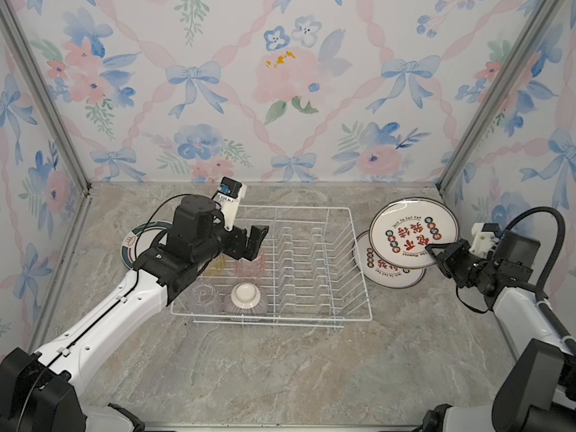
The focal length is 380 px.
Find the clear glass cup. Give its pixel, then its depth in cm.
(203, 293), 86.1 cm
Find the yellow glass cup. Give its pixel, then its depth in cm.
(217, 268), 97.8 cm
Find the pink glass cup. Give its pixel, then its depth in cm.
(255, 268), 93.9 cm
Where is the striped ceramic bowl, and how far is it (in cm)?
(245, 296), 89.3 cm
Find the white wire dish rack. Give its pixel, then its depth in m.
(307, 270), 1.025 m
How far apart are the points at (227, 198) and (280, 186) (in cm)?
59.8
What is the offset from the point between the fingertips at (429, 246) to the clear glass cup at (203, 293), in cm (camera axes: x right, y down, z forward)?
-52.8, 10.6, -2.0
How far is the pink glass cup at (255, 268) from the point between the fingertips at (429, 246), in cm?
41.3
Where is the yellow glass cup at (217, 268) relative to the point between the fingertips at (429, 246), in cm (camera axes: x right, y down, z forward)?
-50.3, 6.1, 9.7
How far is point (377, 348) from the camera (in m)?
0.895
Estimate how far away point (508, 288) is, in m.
0.613
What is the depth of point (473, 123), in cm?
106.9
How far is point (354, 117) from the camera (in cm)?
107.5
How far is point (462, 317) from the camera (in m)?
0.946
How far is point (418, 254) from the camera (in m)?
0.882
